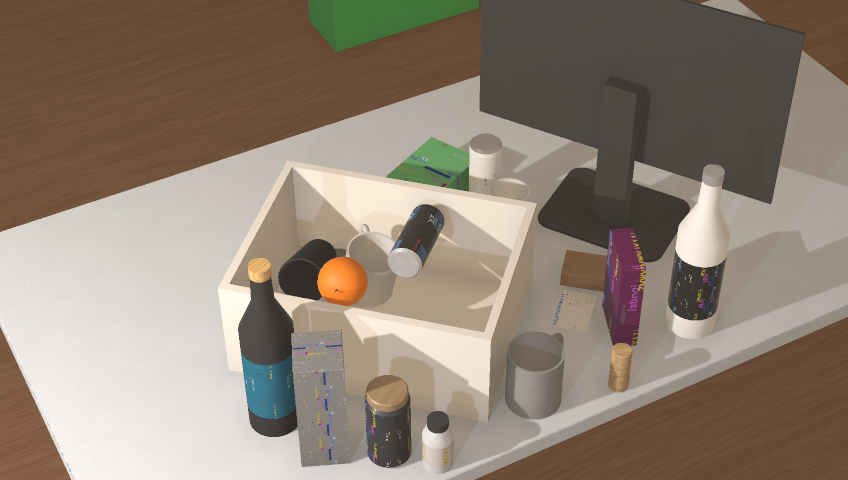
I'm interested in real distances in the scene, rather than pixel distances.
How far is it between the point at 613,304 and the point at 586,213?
28.2 cm

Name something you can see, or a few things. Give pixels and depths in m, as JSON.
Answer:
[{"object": "bottle", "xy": [267, 356], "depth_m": 2.017}]

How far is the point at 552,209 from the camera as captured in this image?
2.483 metres

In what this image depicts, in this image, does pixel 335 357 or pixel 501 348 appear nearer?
pixel 335 357

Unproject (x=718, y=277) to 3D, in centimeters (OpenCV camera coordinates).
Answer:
(43.6, 5.6, 219.6)

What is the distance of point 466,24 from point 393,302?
2256mm

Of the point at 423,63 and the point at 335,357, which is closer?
the point at 335,357

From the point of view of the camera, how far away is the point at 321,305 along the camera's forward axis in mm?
2086

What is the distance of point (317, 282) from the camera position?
7.430ft

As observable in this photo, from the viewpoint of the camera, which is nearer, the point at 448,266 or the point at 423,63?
the point at 448,266

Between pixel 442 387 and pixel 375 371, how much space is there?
100 millimetres

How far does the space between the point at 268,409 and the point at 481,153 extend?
1.913ft

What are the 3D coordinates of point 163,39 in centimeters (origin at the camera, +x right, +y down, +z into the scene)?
(-77.3, -59.5, 440.1)

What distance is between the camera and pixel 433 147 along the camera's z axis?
2526mm

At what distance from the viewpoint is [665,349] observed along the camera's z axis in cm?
225.4

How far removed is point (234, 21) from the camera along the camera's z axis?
176.00 inches

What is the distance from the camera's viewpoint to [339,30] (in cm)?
429.9

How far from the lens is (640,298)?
219.3cm
